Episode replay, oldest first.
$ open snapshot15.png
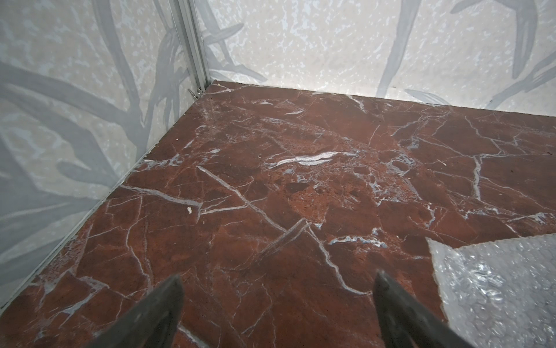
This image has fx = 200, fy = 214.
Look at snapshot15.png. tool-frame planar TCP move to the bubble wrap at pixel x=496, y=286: Right: 0.19 m, down: 0.07 m.
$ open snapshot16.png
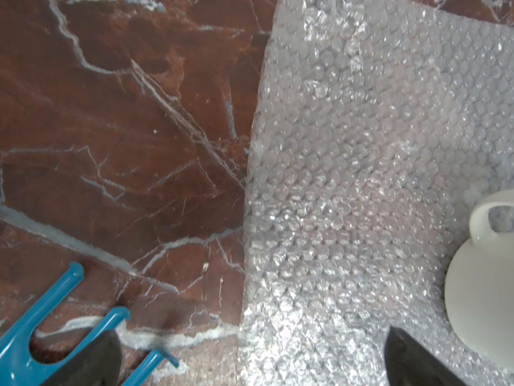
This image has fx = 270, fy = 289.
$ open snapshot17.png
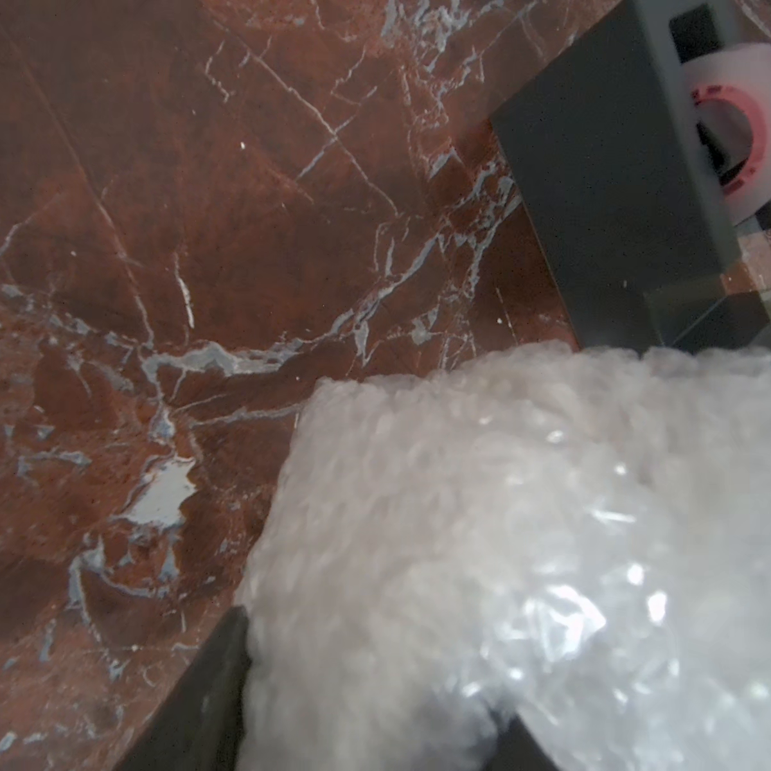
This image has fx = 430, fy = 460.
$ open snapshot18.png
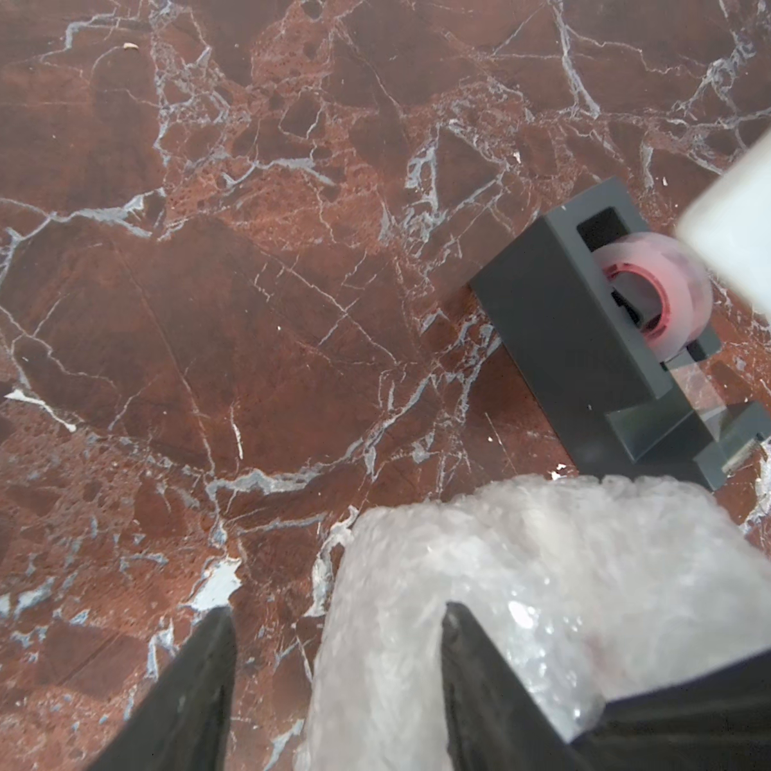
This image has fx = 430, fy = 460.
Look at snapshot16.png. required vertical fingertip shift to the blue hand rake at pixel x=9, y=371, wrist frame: Down: 0.05 m.
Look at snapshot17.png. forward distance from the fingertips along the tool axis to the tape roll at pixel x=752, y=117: 0.08 m.
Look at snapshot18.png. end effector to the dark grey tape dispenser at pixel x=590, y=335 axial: 0.10 m.
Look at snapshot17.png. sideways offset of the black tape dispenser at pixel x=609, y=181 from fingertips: Right: 0.09 m.
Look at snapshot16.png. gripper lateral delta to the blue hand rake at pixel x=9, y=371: Left: 0.12 m.
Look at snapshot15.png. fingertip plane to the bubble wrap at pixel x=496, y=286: 0.04 m.
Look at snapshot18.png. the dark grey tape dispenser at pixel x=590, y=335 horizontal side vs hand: Right.
